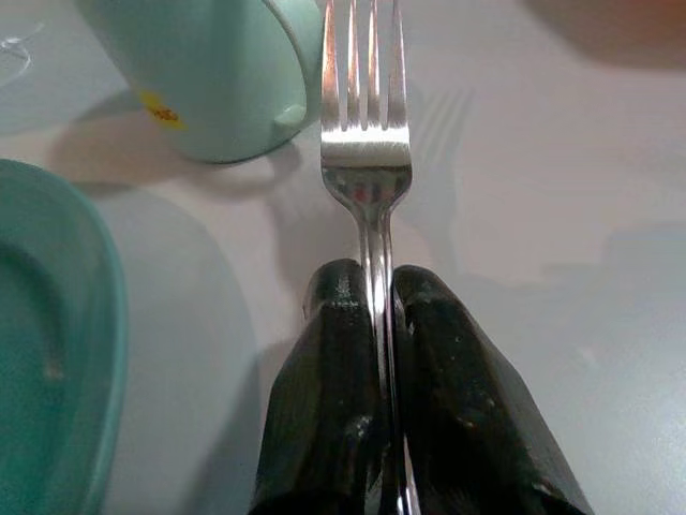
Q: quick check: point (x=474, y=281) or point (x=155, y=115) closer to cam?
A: point (x=474, y=281)
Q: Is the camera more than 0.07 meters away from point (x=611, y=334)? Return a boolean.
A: true
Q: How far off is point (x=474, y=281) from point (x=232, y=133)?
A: 0.101 meters
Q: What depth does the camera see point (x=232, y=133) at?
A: 0.159 meters
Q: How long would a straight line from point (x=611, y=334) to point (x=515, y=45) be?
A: 0.132 meters
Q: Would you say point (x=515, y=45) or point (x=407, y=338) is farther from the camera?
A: point (x=515, y=45)
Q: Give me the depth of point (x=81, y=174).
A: 0.191 meters
